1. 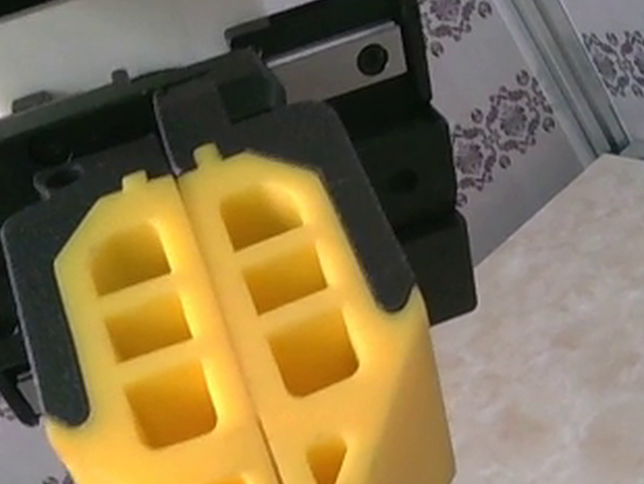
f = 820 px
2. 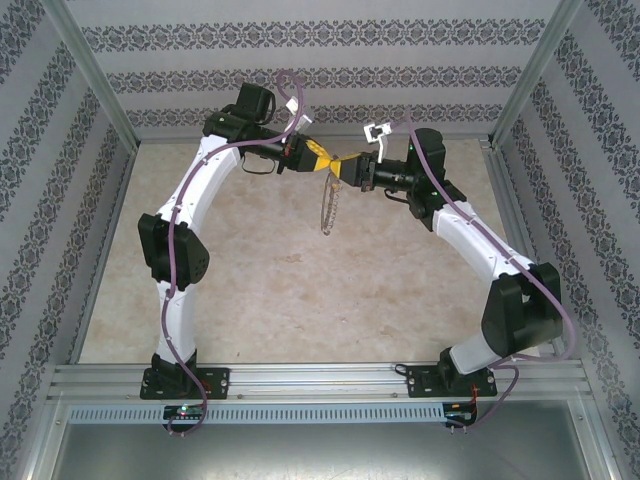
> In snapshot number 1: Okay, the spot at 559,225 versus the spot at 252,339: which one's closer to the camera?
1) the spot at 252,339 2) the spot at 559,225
1) the spot at 252,339
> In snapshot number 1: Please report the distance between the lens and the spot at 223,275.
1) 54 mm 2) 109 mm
2) 109 mm
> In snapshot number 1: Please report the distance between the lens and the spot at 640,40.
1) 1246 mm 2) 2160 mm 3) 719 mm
3) 719 mm
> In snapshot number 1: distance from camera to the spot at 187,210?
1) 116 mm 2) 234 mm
1) 116 mm
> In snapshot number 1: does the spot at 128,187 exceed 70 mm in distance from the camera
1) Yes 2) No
1) Yes
